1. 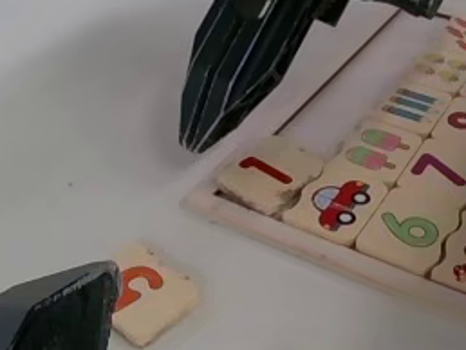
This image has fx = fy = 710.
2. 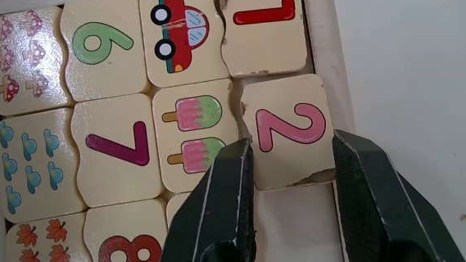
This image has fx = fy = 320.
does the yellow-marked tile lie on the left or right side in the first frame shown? Right
